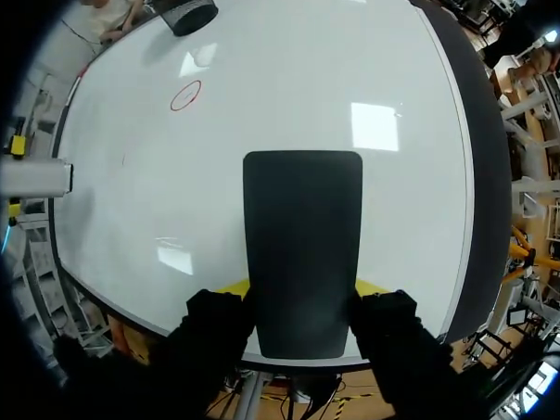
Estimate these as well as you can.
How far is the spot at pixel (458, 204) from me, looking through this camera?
The depth is 15.2 centimeters.
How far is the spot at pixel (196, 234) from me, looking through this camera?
The depth is 18.8 centimeters.
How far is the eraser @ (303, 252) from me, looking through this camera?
The depth is 8.0 centimeters.
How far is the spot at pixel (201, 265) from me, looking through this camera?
The depth is 18.9 centimeters.
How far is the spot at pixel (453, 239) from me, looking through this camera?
The depth is 15.4 centimeters.
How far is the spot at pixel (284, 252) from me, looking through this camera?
The depth is 8.1 centimeters.
